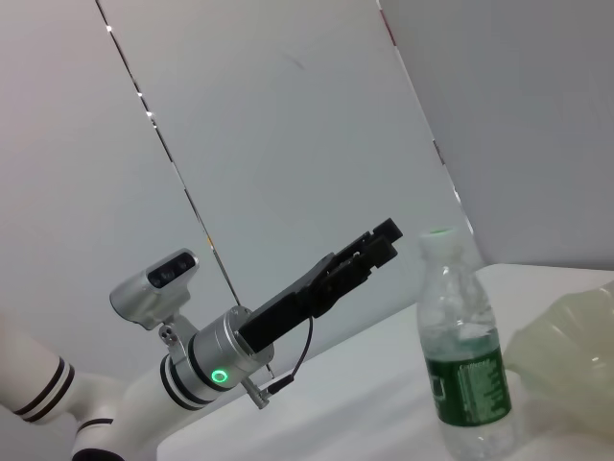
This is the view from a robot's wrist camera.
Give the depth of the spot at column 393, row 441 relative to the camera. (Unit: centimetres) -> 55.4
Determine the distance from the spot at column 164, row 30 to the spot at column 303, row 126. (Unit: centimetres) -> 24.1
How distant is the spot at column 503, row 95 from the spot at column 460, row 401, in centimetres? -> 47.0
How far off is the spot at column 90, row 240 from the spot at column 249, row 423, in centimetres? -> 33.4
